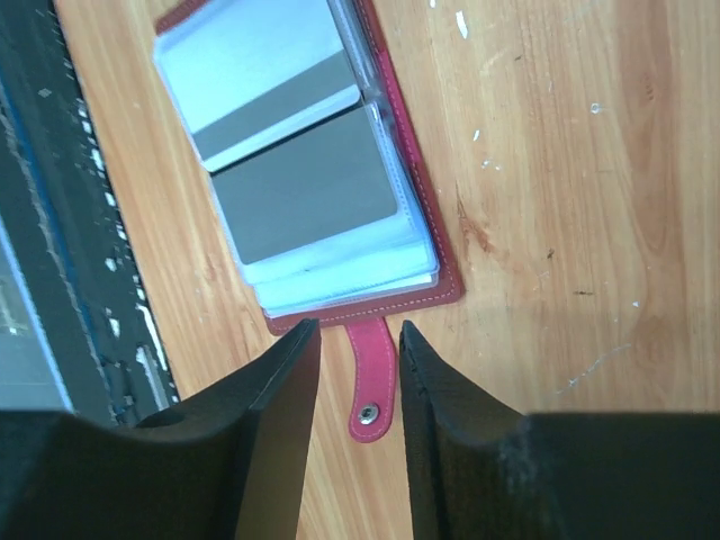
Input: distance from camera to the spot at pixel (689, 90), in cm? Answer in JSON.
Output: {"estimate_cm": 14.2}
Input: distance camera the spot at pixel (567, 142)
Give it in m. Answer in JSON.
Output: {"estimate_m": 0.162}
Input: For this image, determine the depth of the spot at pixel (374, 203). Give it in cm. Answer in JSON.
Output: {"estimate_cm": 19.1}
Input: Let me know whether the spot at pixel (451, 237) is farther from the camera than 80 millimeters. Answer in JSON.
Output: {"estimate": true}
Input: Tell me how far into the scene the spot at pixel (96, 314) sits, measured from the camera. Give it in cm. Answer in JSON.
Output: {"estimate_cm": 32.3}
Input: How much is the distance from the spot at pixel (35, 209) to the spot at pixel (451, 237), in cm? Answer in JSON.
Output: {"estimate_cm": 27.6}
